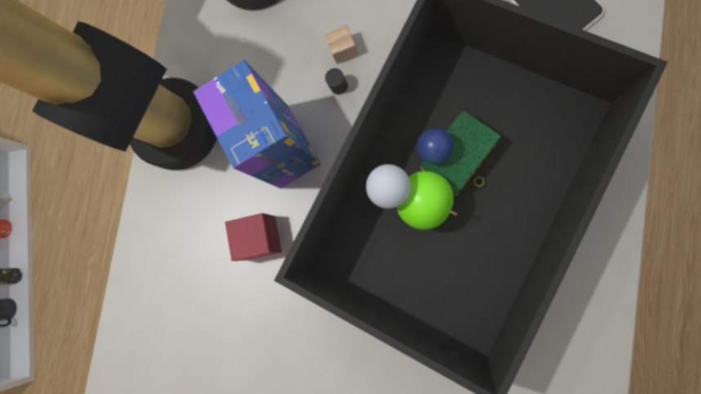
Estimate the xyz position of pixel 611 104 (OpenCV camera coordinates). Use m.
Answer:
(0.322, -0.114, 0.561)

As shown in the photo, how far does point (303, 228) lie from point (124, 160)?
130.2cm

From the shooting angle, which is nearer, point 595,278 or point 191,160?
point 595,278

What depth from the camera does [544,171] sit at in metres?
0.57

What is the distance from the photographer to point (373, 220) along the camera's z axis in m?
0.60

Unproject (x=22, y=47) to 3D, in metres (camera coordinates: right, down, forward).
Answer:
(-0.285, -0.130, 0.397)

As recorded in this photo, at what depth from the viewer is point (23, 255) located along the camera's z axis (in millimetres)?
1564

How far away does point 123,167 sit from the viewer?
1.56 meters

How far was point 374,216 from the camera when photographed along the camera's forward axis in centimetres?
60.0

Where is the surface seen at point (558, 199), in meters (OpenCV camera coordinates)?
(0.258, 0.003, 0.565)

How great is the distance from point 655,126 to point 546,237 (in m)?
1.01

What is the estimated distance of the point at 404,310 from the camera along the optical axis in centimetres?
58.0

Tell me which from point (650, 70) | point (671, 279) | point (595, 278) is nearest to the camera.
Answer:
point (650, 70)

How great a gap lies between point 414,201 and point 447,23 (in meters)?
0.24

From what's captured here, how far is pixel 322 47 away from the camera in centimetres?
64.4

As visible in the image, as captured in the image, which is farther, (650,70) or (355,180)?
(355,180)

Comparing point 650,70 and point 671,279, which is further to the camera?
point 671,279

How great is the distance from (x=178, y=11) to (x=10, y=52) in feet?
1.10

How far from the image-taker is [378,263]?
592 mm

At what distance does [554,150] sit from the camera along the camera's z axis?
573 mm

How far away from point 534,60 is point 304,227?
347 millimetres

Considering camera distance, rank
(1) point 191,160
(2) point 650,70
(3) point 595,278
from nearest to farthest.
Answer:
1. (2) point 650,70
2. (3) point 595,278
3. (1) point 191,160

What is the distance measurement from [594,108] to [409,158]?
0.786 ft
